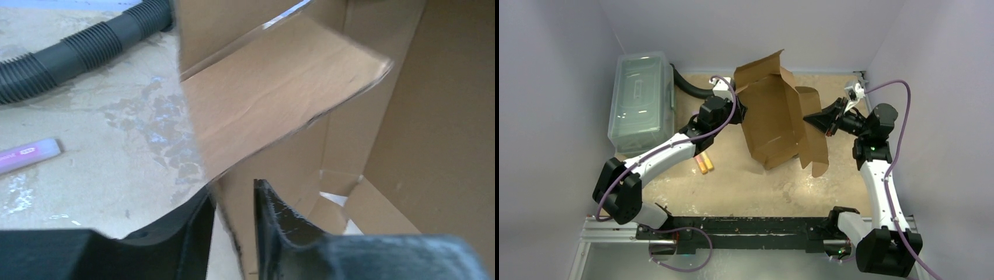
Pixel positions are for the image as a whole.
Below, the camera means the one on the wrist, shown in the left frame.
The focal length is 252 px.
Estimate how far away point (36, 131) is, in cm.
30.6
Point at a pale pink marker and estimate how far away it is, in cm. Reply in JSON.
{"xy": [26, 154], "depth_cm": 28.1}
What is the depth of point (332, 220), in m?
0.335
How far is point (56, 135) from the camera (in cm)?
31.3
